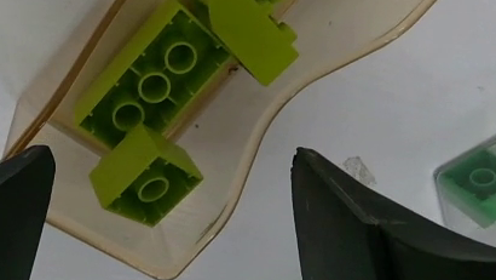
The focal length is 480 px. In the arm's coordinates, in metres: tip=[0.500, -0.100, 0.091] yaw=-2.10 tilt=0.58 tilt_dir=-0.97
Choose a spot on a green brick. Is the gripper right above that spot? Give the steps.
Green brick: at (145, 177)
Spot straight below the gripper: (136, 106)
Error right in the image ≈ 0.000 m
Error up in the image ≈ -0.023 m
Image right, in the arm's axes = (cos(yaw), sin(yaw)) = (cos(-2.10), sin(-2.10)) = (-0.505, -0.863)
Image up, in the arm's axes = (-sin(yaw), cos(yaw)) = (0.863, -0.505)
Move = error right * image right + error up * image up = 0.000 * (-0.505, -0.863) + (-0.023) * (0.863, -0.505) = (-0.020, 0.012) m
New position = tip + move = (0.500, -0.100) + (-0.020, 0.012) = (0.480, -0.088) m
Distance to move = sqrt((-0.020)^2 + 0.012^2) = 0.023 m
Lined up (within 0.02 m)? 0.023 >= 0.02, so no
